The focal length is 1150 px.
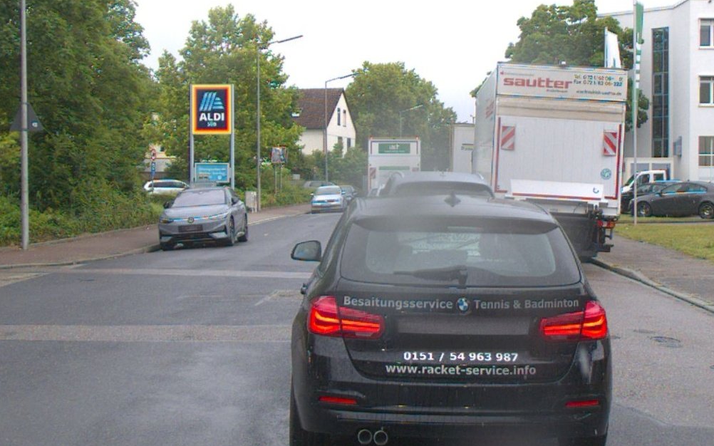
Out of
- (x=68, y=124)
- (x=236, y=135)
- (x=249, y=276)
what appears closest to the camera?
(x=249, y=276)

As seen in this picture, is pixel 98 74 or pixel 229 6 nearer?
pixel 98 74

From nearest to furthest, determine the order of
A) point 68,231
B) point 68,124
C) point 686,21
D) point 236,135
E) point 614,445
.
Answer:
point 614,445 → point 68,231 → point 68,124 → point 236,135 → point 686,21

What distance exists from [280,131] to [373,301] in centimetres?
6702

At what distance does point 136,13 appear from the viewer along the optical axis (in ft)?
134

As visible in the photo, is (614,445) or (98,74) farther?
(98,74)

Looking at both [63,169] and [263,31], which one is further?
[263,31]

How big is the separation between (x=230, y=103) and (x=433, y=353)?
179ft

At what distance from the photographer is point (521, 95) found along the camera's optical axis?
2218 cm

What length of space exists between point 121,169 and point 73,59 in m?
6.51

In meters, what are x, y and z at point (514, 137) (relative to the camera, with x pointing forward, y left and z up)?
(22.15, -3.05, 1.57)

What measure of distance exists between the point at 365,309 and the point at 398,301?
17cm

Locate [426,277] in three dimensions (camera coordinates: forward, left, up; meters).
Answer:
(5.61, -0.34, -0.25)

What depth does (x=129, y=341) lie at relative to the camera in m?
11.3

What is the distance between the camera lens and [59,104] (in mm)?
34126

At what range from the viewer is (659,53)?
256 ft

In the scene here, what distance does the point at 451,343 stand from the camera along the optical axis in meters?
5.69

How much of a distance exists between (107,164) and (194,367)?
2553cm

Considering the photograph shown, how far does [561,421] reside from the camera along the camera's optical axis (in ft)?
18.7

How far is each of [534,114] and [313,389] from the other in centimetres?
1704

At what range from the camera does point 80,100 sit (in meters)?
34.3

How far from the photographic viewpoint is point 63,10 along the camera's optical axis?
28314 mm

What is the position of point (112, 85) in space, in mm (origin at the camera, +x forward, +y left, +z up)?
(36976, 7764, 4166)
